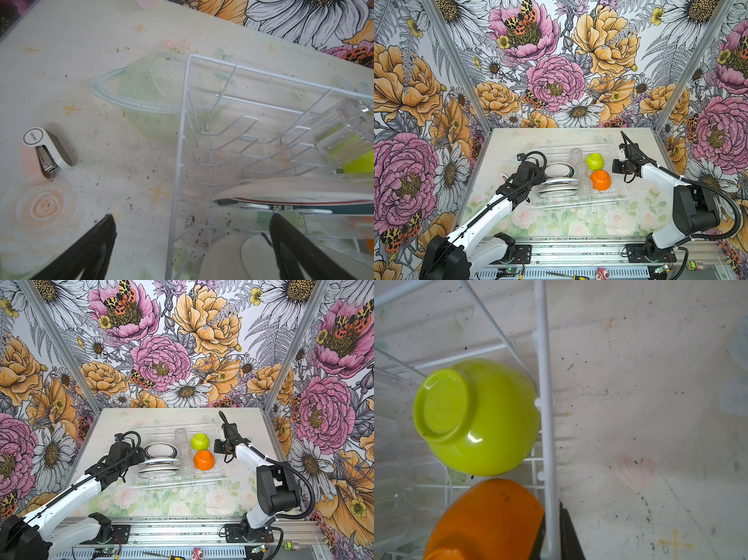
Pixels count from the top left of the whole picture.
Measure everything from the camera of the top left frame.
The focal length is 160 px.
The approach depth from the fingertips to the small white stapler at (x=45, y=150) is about 113 millimeters.
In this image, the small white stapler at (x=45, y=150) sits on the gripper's left.
